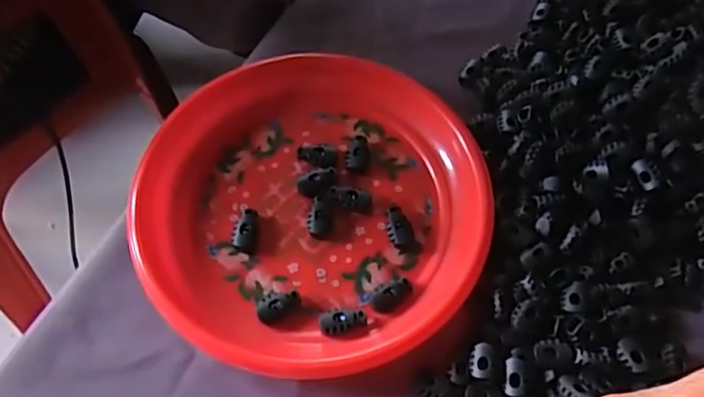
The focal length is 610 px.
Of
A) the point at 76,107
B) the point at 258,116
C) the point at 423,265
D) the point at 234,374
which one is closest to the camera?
the point at 234,374

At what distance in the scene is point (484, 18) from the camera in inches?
19.61

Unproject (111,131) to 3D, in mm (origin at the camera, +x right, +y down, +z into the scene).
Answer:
(-309, -86, 782)

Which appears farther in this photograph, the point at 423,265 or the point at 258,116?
the point at 258,116

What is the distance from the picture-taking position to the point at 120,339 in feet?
1.238

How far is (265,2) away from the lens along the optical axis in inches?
21.50

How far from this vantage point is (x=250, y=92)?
445mm

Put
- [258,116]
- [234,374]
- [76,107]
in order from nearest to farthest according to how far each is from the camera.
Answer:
[234,374]
[258,116]
[76,107]

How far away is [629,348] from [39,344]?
35.7 cm

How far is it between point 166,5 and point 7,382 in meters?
0.422

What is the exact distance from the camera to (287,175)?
0.431 meters

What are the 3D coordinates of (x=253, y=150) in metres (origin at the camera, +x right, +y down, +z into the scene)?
(-0.072, -0.035, 0.443)

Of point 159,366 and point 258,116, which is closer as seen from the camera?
point 159,366

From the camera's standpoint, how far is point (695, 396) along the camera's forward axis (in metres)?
0.170

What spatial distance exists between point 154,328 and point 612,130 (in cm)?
32.8

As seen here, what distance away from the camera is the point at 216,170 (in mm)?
429

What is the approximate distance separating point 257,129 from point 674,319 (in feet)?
1.006

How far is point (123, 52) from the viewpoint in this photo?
693 mm

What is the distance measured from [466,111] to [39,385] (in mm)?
340

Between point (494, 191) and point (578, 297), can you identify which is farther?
point (494, 191)

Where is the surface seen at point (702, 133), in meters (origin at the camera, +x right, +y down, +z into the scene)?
(0.234, -0.043, 0.406)

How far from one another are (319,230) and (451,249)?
0.289 ft

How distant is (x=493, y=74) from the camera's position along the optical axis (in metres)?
0.457
